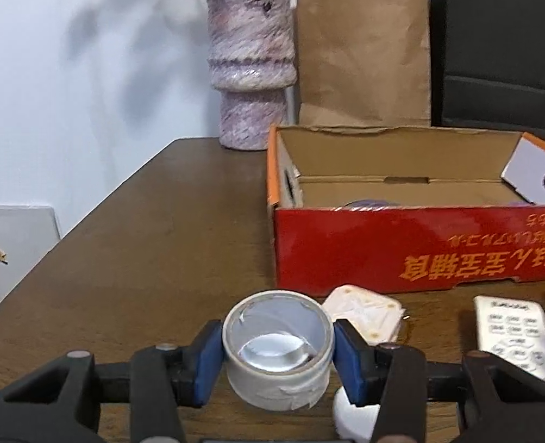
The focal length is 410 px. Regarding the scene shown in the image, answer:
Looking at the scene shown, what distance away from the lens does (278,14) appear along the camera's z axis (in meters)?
0.528

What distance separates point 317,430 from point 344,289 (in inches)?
3.34

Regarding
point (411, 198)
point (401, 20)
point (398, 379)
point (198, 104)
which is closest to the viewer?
point (398, 379)

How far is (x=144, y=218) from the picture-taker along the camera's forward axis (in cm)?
41.5

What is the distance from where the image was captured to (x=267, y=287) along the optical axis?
0.301 meters

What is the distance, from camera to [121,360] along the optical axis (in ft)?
0.759

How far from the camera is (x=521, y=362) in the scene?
18.5 cm

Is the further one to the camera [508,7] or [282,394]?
[508,7]

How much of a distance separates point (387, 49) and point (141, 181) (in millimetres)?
408

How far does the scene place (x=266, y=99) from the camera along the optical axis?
23.11 inches

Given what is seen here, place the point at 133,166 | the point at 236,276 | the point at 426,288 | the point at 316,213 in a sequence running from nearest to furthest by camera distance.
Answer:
1. the point at 316,213
2. the point at 426,288
3. the point at 236,276
4. the point at 133,166

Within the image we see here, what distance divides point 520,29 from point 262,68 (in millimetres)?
397

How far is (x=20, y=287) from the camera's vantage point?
30.0cm

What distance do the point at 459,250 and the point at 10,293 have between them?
360mm

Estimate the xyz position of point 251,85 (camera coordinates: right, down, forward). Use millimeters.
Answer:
(-31, -194, 557)

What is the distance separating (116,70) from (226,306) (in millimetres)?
606

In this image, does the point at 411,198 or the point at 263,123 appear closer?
the point at 411,198

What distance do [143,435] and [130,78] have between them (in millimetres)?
755

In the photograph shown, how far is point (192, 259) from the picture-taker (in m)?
0.339

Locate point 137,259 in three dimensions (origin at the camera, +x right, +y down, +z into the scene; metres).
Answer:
(-0.118, 0.032, 0.340)

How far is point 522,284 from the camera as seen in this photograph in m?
0.281

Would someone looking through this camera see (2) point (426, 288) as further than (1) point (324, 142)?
No

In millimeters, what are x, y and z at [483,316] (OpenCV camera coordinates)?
(129, 58, 219)
